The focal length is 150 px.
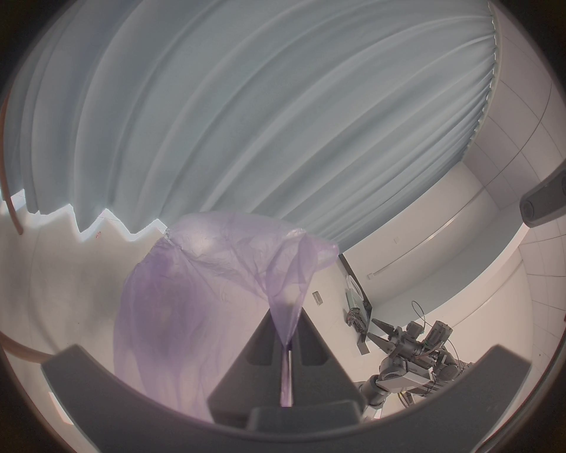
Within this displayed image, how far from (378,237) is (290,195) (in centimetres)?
201.9

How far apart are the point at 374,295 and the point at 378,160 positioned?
2.169 meters

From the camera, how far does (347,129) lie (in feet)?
1.736

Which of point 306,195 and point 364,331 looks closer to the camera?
point 306,195

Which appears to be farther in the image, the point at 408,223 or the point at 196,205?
the point at 408,223

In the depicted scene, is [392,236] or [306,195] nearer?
[306,195]

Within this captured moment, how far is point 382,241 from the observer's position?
206.8cm

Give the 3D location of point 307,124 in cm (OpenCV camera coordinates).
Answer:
(7.9, -33.0, 43.4)

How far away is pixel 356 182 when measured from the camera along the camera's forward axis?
793 millimetres

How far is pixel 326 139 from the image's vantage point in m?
0.456

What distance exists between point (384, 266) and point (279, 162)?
2.347 meters

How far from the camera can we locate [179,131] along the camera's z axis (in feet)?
0.920

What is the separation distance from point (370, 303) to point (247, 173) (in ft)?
8.380

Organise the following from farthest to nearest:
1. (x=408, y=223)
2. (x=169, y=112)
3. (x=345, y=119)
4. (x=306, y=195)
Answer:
(x=408, y=223)
(x=306, y=195)
(x=345, y=119)
(x=169, y=112)

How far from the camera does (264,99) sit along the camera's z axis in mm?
321

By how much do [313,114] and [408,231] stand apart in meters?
2.385

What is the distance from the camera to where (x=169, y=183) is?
42.8 centimetres

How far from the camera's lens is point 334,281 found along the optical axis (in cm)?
166.3

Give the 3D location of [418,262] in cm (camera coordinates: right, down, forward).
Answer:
(205.1, 53.9, 179.6)

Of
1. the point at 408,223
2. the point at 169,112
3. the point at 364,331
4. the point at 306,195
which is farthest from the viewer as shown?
the point at 408,223

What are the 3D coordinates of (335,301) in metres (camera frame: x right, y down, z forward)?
(0.523, 0.743, 1.390)

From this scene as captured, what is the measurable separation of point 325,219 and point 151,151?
99.6cm

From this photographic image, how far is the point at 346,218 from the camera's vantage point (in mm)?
1207
